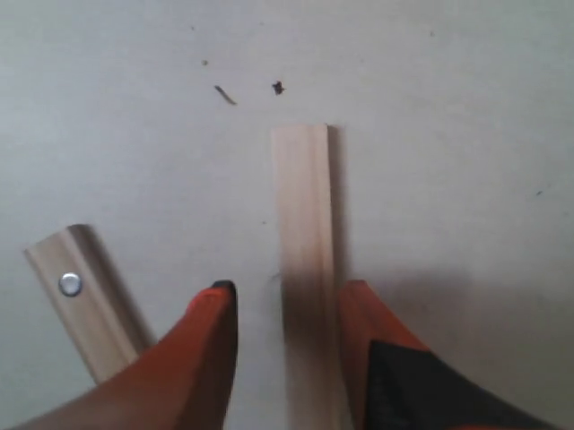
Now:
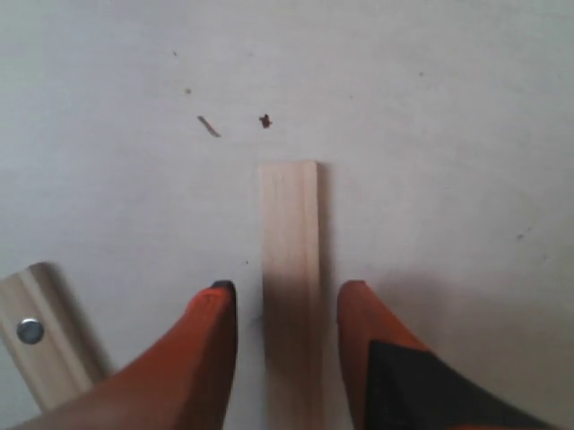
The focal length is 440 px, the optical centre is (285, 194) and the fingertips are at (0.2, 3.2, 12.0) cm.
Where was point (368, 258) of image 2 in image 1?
[382, 229]
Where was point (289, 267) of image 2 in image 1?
[303, 230]
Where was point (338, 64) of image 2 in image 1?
[348, 26]
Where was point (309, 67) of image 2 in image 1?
[319, 31]
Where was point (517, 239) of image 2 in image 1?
[535, 196]
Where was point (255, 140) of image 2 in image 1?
[268, 106]
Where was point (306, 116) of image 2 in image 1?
[317, 81]
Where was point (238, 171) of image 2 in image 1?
[252, 137]
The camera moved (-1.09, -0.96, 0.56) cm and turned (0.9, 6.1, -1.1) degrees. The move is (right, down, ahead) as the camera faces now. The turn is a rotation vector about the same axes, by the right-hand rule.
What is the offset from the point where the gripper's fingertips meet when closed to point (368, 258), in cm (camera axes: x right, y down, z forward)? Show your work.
Same point in image 1: (382, 229)
Lens distortion: small
Corrected for the turn = (382, 229) rotated by (-0.9, -6.1, 1.1) degrees = (333, 237)
Disparity in x = 333 - 368 = -35 px
Pixels from centre = 333 - 285 = 48 px
Depth = (focal length × move right - pixels from centre × move ahead) / disparity = (440 × (-1.09) - 48 × 0.56) / (-35) = (-479.6 - 26.88) / (-35) = -506.48 / (-35) = 14.5 cm
Right of the camera = (x - centre x) × depth / focal length = (368 - 285) × 14.5 / 440 = 2.7 cm
Down from the camera = (y - centre y) × depth / focal length = (258 - 194) × 14.5 / 440 = 2.1 cm
From the fingertips = (right, down, depth) - fingertips = (2.7, 2.1, 14.5) - (0.2, 3.2, 12.0) = (2.5, -1.1, 2.5) cm
Would the fingertips close on that exact spot? no
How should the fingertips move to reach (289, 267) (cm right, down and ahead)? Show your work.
Same point in image 1: (303, 230)
Lens distortion: small
Corrected for the turn = (303, 230) rotated by (-0.9, -6.1, 1.1) degrees = (255, 237)
Disparity in x = 255 - 289 = -34 px
Pixels from centre = 255 - 285 = -30 px
Depth = (focal length × move right - pixels from centre × move ahead) / disparity = (440 × (-1.09) - (-30) × 0.56) / (-34) = (-479.6 - (-16.8)) / (-34) = -462.8 / (-34) = 13.6 cm
Right of the camera = (x - centre x) × depth / focal length = (289 - 285) × 13.6 / 440 = 0.1 cm
Down from the camera = (y - centre y) × depth / focal length = (267 - 194) × 13.6 / 440 = 2.3 cm
From the fingertips = (right, down, depth) - fingertips = (0.1, 2.3, 13.6) - (0.2, 3.2, 12.0) = (-0.1, -0.9, 1.6) cm
Would the fingertips close on that exact spot? no
